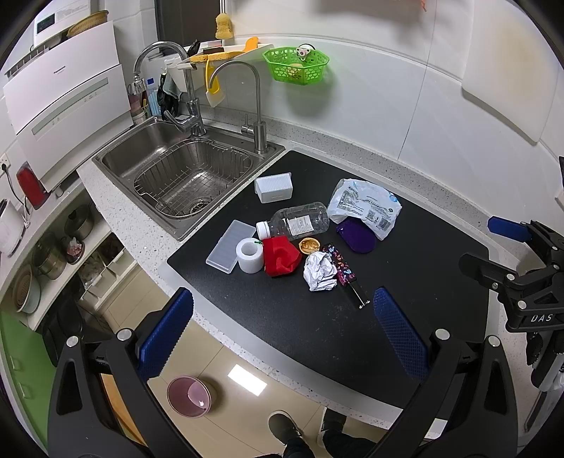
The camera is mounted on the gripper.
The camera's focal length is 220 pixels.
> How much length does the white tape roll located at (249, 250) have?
around 2.3 inches
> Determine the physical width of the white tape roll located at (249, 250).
around 1.6 inches
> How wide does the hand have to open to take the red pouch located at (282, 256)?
around 2.3 inches
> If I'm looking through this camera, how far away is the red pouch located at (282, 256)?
around 13.2 inches
